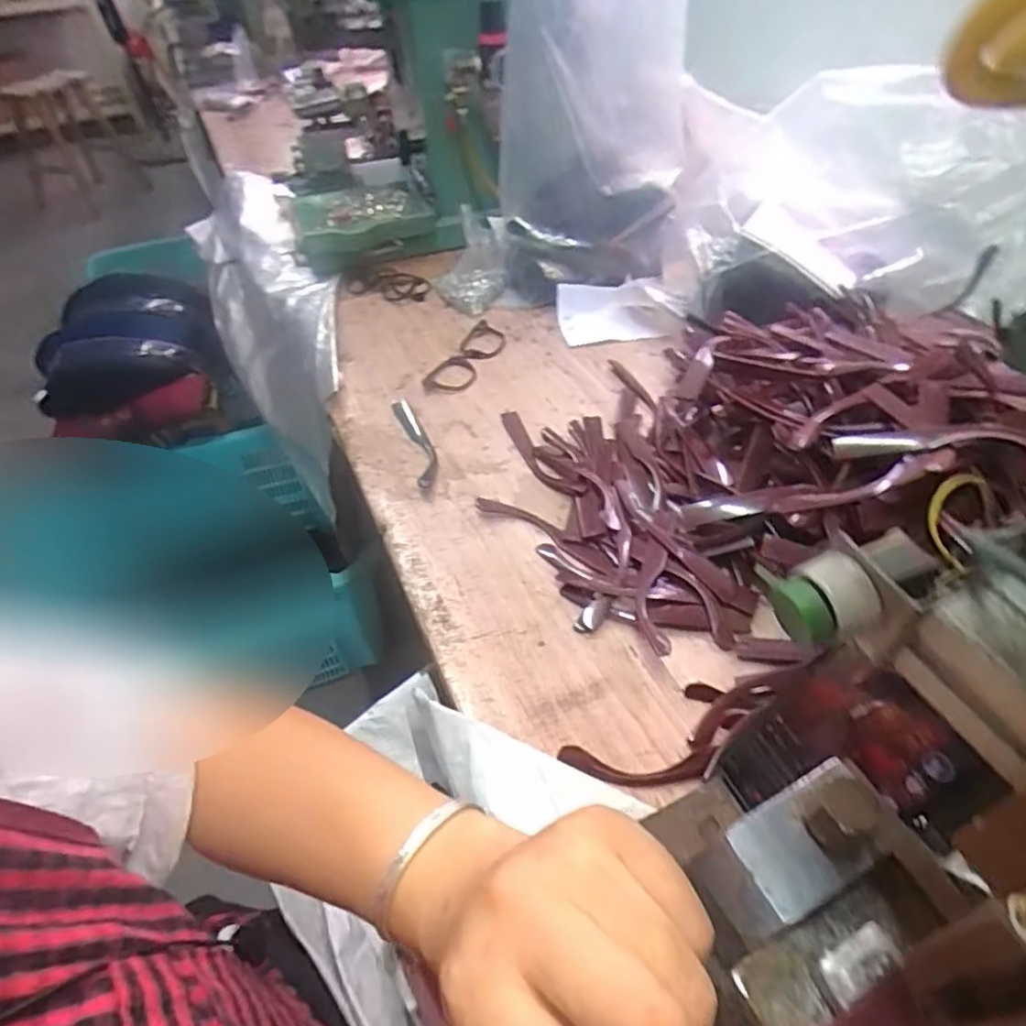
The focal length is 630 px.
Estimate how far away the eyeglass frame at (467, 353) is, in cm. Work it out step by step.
Endpoints: (492, 326), (429, 392)
True size ≈ 10.8 cm
Apparent size = √((492 − 429)² + (392 − 326)²) = 91 px
Depth = focal length × true size ÷ apparent size = 630 × 10.8 ÷ 91 = 74.8 cm
